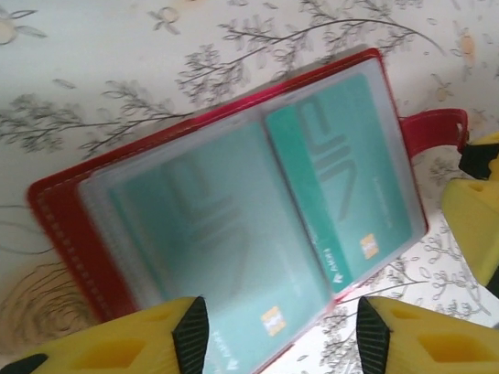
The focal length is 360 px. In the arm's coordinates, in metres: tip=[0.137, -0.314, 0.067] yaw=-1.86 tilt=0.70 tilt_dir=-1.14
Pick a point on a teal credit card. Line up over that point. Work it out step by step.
Teal credit card: at (328, 136)
Going straight down, the gripper lands at: (217, 276)
Error right in the picture ≈ 0.051 m
Error up in the picture ≈ 0.054 m
Picture right, in the arm's axes = (cos(yaw), sin(yaw)) = (cos(-1.86), sin(-1.86)) = (-0.285, -0.958)
Picture up, in the arm's axes = (-sin(yaw), cos(yaw)) = (0.958, -0.285)
Move = error right × picture right + error up × picture up = 0.051 × (-0.285, -0.958) + 0.054 × (0.958, -0.285) = (0.037, -0.064) m
Goal = tip + move = (0.137, -0.314) + (0.037, -0.064) = (0.174, -0.378) m
Length of the move = √(0.037² + (-0.064)²) = 0.074 m
Lined up before moving (within 0.02 m)? 0.074 ≥ 0.02, so no
